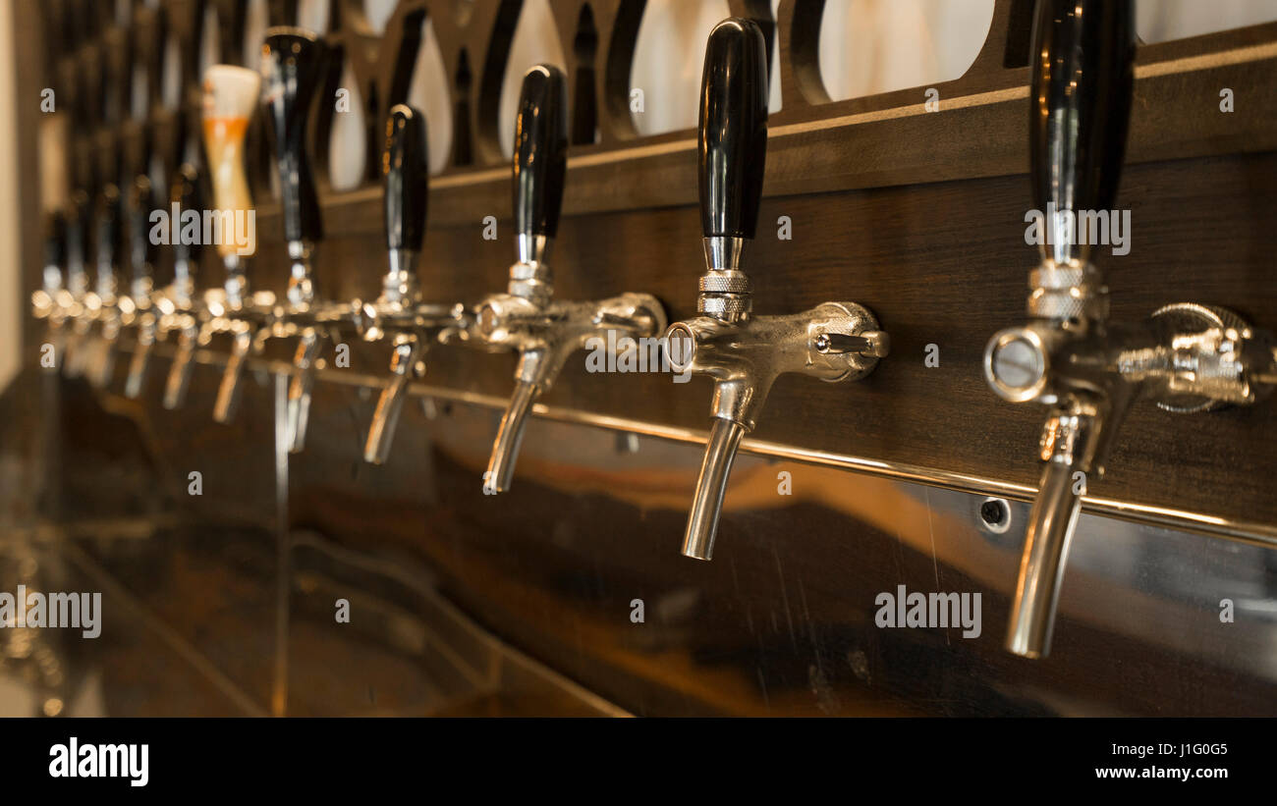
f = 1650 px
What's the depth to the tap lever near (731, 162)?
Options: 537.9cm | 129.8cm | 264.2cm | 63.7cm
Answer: 63.7cm
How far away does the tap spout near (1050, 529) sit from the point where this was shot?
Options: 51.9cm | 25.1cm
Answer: 51.9cm
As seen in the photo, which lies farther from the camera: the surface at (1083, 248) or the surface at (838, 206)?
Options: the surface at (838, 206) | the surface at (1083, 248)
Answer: the surface at (838, 206)
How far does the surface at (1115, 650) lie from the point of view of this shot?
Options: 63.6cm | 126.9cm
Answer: 63.6cm
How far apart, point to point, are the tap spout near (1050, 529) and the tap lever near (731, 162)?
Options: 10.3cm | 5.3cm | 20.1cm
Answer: 20.1cm
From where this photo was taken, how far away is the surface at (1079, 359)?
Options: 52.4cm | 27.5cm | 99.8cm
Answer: 52.4cm
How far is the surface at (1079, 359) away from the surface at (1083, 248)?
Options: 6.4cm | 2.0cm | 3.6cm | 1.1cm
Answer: 3.6cm
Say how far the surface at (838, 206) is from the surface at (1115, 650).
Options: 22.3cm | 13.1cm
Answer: 22.3cm
